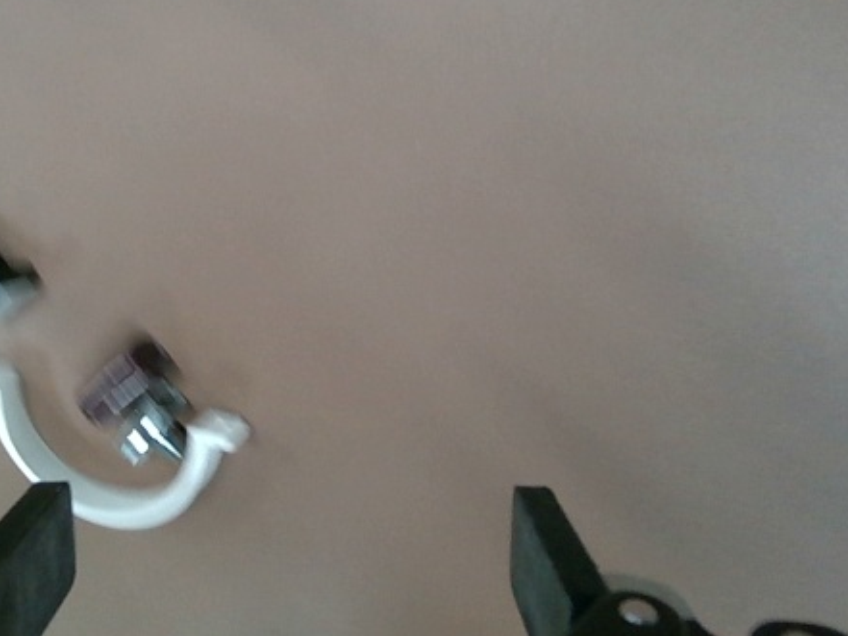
1. What is the projected distance from the fingertips to the white curved clamp along the approach direction?
28.5 cm more.
2. Align with the white curved clamp: left or right?
left
